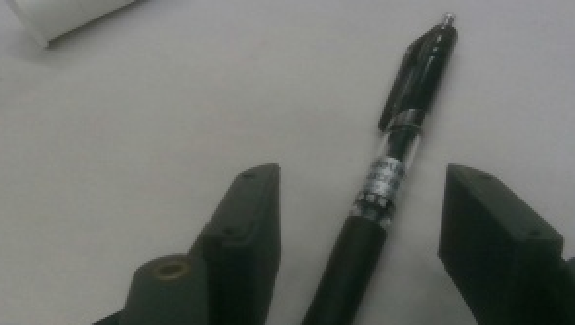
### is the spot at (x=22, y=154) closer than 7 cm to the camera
no

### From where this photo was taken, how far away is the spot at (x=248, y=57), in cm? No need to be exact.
approximately 16 cm

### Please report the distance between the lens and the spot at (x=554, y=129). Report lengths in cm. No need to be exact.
approximately 13 cm

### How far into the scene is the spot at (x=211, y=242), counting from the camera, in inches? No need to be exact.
approximately 3 in

